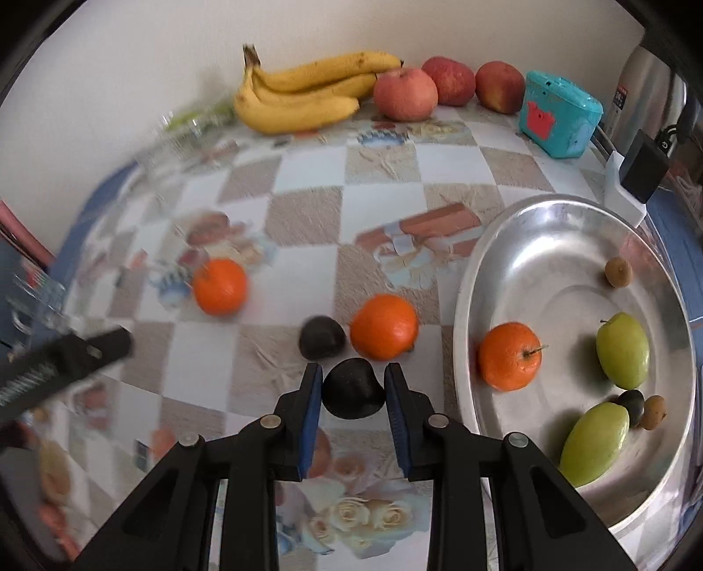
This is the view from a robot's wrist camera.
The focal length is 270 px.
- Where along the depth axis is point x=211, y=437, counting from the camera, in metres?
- About 0.145 m.
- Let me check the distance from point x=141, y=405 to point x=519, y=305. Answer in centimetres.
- About 29.1 cm.
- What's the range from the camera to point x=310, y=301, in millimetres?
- About 175 mm.
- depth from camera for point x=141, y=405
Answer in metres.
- About 0.160 m.
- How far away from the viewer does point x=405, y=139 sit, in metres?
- About 0.232 m.
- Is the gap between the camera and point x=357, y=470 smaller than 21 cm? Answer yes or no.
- Yes.
